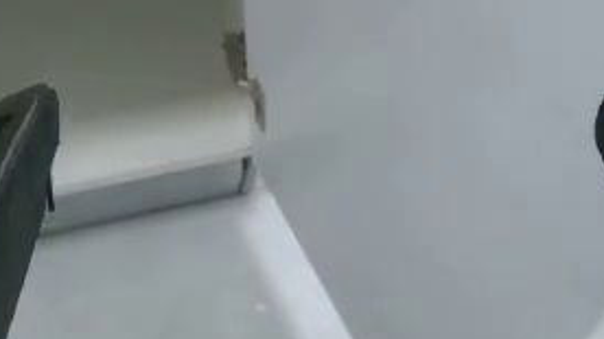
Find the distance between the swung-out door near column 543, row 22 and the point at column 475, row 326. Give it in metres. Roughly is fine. 0.21 metres
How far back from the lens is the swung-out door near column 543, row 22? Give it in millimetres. 276 millimetres
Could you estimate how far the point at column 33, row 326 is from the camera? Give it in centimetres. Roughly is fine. 76 centimetres
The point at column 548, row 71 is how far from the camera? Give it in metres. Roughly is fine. 0.28 metres
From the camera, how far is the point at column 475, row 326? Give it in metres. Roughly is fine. 0.42 metres
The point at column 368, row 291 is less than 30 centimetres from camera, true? Nope
